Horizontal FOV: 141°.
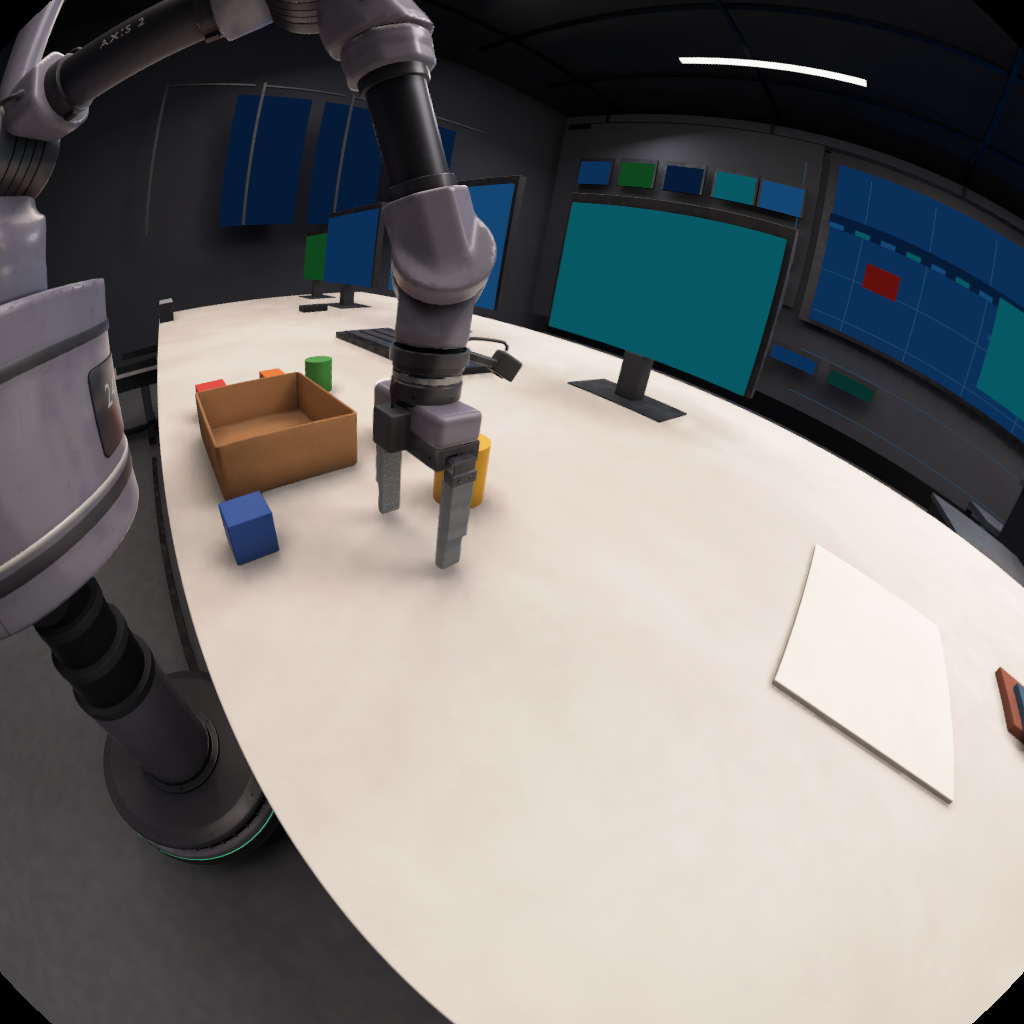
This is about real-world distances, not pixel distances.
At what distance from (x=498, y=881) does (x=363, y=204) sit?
5.169 m

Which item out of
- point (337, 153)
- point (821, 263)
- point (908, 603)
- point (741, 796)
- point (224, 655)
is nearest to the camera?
point (741, 796)

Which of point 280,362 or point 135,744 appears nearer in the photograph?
point 135,744

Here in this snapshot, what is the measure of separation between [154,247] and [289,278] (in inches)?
66.32

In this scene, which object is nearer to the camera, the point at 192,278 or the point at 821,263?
the point at 192,278

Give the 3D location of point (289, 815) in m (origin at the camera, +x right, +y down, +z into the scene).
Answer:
(-0.141, 0.193, 0.187)

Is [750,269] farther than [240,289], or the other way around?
[240,289]

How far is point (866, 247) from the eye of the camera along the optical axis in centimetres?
265.9

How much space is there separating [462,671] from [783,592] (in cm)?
43.0

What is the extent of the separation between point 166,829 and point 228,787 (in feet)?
0.536

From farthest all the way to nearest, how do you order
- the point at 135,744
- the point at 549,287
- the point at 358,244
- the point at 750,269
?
the point at 549,287
the point at 358,244
the point at 750,269
the point at 135,744

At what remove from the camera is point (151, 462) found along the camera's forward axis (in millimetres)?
1751

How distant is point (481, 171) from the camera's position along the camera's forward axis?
14.982 ft

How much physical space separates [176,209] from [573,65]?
4.918 metres

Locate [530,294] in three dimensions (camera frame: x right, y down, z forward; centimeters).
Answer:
(32.4, -380.4, 657.8)

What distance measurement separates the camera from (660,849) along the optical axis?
0.203 meters

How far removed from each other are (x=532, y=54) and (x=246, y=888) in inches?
271.68

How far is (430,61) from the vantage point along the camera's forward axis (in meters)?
0.174

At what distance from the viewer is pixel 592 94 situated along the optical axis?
3.735 m

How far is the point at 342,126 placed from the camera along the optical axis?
2.739 m

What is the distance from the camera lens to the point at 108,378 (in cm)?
25.9

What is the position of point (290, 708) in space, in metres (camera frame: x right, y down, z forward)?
(-0.164, 0.146, 0.253)

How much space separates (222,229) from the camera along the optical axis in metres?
2.877
